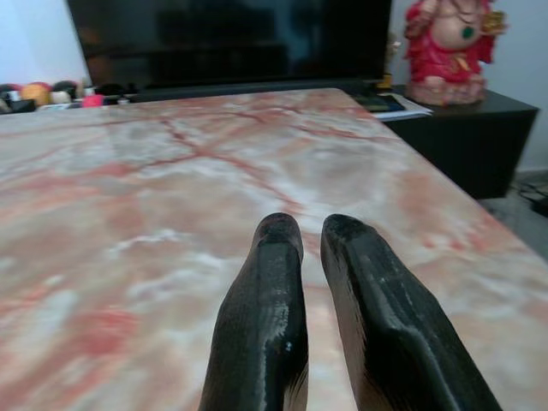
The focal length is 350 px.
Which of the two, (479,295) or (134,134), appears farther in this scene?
(134,134)

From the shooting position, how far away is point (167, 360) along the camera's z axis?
0.716 ft

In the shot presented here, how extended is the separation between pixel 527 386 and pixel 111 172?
0.47 meters

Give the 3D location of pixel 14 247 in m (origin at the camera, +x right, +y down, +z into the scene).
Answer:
(-0.248, 0.043, 0.330)

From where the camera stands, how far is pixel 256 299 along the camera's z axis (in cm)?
6.4

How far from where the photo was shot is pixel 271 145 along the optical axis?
0.51m

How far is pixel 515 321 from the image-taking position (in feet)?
0.75

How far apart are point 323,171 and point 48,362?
32.3 cm

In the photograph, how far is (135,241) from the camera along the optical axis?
12.86 inches

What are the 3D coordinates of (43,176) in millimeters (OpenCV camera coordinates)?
(-313, -36, 466)

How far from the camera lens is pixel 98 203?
0.39 m

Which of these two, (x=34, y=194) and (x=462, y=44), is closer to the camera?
(x=34, y=194)

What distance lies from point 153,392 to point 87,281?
12.6 centimetres

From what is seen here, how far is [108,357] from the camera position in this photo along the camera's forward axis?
0.729 ft

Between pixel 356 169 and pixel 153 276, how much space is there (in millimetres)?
266

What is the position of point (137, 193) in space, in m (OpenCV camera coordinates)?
(-0.161, -0.011, 0.407)

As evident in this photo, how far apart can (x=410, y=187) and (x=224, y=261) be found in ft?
0.74

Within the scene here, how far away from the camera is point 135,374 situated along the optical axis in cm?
21.2

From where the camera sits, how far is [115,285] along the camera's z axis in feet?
0.91

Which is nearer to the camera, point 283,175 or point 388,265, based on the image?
point 388,265

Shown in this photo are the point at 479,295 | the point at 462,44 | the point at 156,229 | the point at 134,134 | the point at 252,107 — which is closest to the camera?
the point at 479,295

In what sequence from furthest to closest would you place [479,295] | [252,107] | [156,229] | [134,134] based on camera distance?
1. [252,107]
2. [134,134]
3. [156,229]
4. [479,295]

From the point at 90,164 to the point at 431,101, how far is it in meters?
1.07
